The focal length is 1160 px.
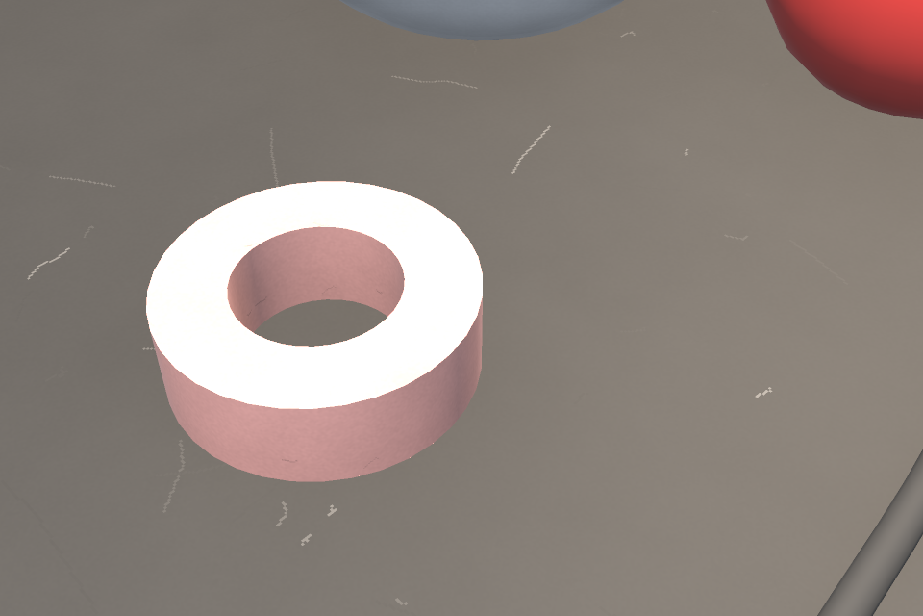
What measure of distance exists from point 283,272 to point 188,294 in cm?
2.4

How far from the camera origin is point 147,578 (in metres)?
0.186

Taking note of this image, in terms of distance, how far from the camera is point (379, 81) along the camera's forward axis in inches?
11.51

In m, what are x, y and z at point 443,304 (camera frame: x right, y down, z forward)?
(-0.003, -0.001, 0.205)

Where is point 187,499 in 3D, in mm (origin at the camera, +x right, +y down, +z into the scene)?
(-47, 33, 198)

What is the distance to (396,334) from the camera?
20.0 cm

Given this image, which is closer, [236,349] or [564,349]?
[236,349]

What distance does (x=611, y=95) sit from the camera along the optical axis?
11.32 inches

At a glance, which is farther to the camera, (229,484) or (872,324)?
(872,324)

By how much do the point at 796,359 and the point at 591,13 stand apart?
110 millimetres

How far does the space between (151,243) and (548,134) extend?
9.6 centimetres

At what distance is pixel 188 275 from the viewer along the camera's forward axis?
0.211m

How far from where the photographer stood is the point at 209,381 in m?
0.192

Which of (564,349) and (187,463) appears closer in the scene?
(187,463)

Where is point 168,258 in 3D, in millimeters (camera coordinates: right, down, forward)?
(-54, -9, 214)

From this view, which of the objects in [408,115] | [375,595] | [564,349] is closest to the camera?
[375,595]

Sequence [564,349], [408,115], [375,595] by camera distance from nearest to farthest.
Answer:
[375,595]
[564,349]
[408,115]

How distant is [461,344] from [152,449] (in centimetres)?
5.9

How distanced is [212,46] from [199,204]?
6.7cm

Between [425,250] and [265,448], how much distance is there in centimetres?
4.8

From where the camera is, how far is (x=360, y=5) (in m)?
0.283

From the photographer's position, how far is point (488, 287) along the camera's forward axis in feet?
0.776

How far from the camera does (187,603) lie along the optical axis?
183 millimetres
